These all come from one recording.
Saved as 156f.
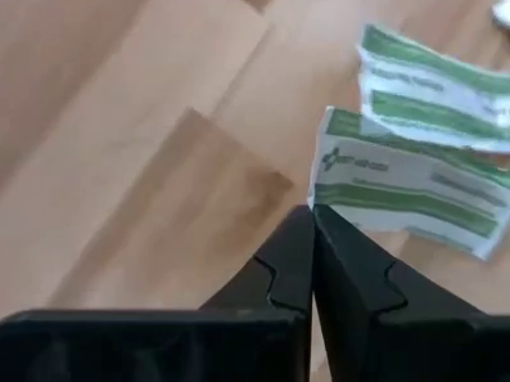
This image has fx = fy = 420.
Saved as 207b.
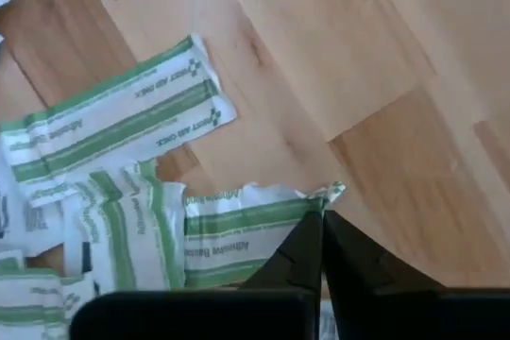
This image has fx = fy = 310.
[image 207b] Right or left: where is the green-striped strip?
left
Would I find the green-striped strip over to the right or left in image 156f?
right
